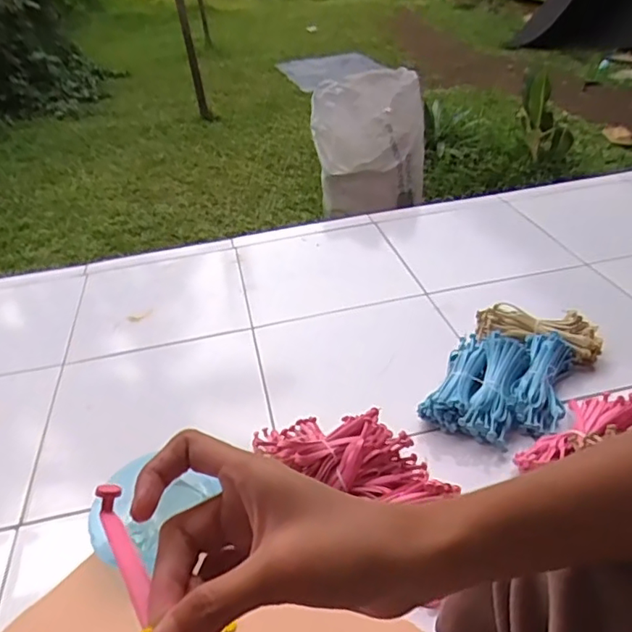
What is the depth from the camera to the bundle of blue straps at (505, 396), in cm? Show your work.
Edges: (417, 407), (564, 407)
Real span parallel to the image plane ≈ 25.0 cm
Apparent span = 564 - 417 = 147 px
Focal length ≈ 560 px
Depth = focal length × real span / apparent span = 560 × 25.0 / 147 = 95.2 cm
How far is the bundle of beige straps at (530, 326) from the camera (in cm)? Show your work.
Edges: (477, 311), (603, 344)
Real span parallel to the image plane ≈ 24.5 cm
Apparent span = √((603 - 477)² + (344 - 311)²) = 130 px
Depth = focal length × real span / apparent span = 560 × 24.5 / 130 = 105.5 cm
